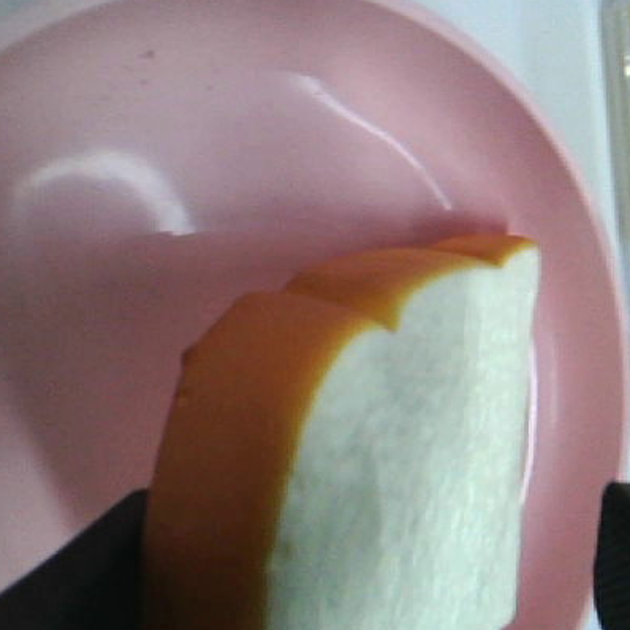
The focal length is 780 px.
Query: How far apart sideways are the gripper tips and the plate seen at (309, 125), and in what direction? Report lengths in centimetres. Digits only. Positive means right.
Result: -1.5
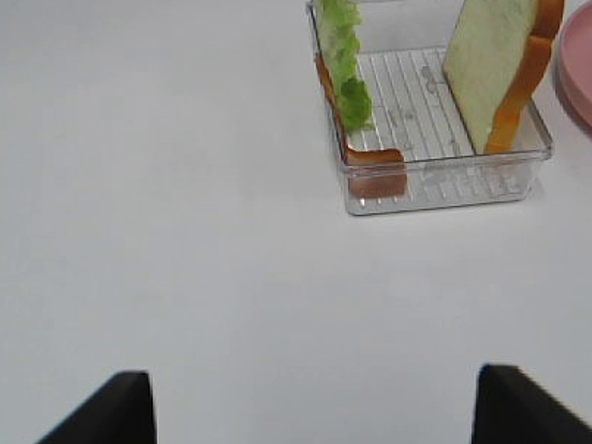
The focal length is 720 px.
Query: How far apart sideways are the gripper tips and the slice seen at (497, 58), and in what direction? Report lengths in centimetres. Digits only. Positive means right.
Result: 12.7
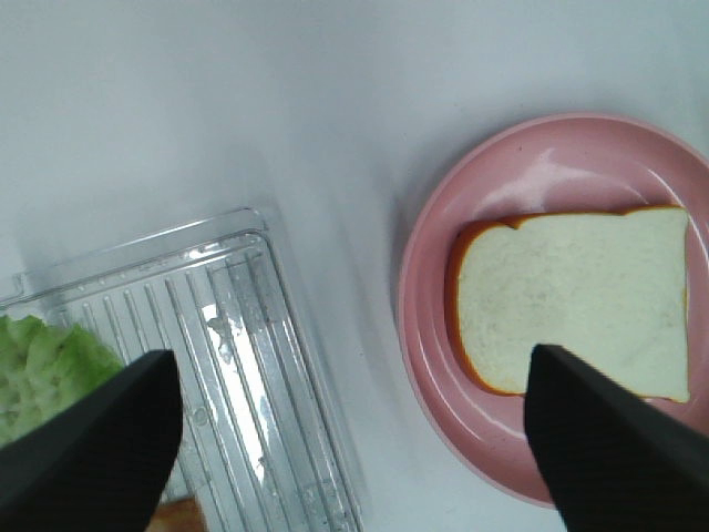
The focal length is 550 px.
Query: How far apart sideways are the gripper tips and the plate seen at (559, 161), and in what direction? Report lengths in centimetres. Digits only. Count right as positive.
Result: 12.1
